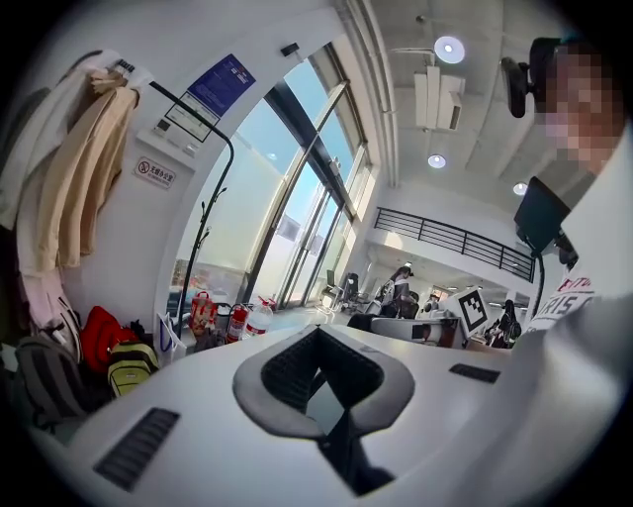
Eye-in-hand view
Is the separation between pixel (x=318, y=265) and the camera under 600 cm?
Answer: yes
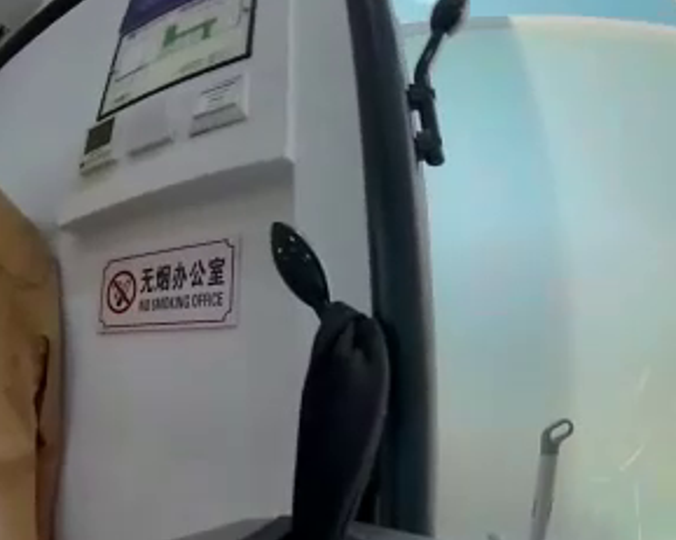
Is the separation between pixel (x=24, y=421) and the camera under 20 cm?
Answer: no
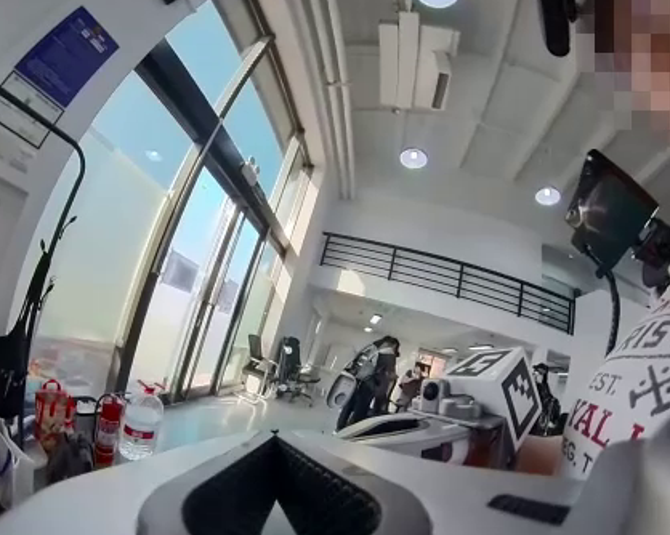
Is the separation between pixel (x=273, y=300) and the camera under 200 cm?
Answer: no
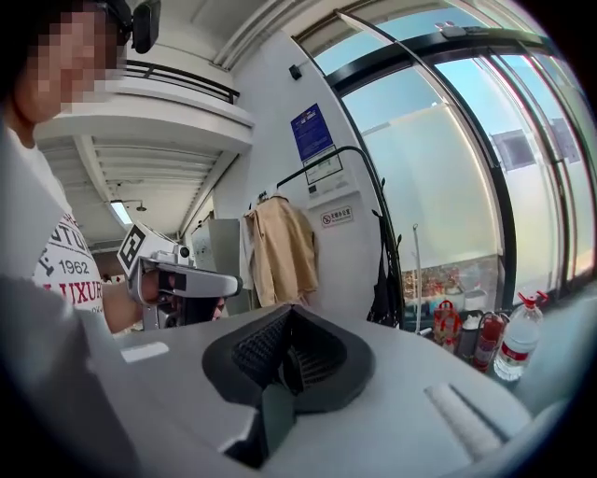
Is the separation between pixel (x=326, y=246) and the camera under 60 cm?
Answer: no
